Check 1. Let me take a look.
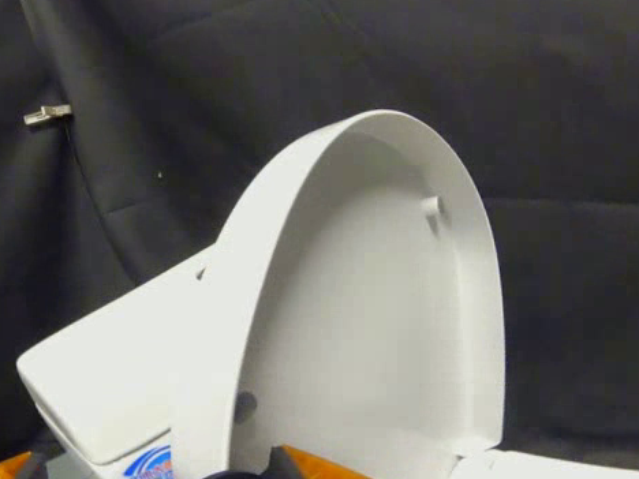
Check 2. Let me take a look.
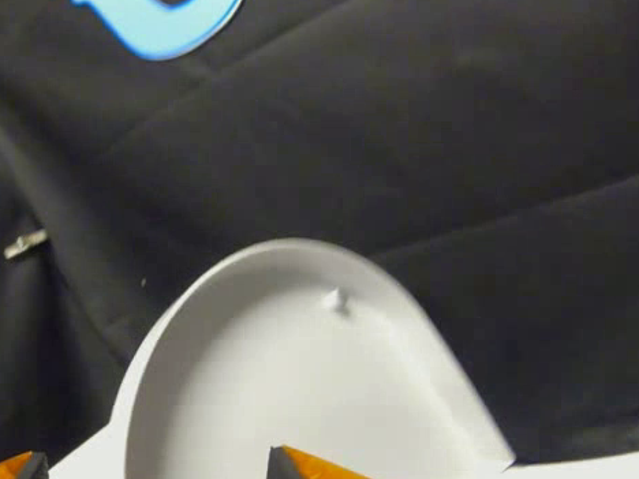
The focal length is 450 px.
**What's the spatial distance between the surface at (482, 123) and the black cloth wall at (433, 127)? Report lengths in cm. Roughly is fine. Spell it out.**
seven centimetres

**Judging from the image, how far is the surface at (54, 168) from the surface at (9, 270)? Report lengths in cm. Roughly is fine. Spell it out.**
thirty centimetres

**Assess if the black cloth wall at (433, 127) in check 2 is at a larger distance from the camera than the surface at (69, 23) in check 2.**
no

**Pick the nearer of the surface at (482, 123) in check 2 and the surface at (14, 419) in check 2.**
the surface at (482, 123) in check 2

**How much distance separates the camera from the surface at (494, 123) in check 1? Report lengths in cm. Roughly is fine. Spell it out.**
sixty centimetres

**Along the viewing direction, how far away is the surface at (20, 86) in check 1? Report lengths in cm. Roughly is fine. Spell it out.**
seventy-nine centimetres

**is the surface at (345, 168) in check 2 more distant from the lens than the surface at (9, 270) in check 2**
no

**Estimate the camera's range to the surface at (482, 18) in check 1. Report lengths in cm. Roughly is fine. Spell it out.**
fifty-three centimetres

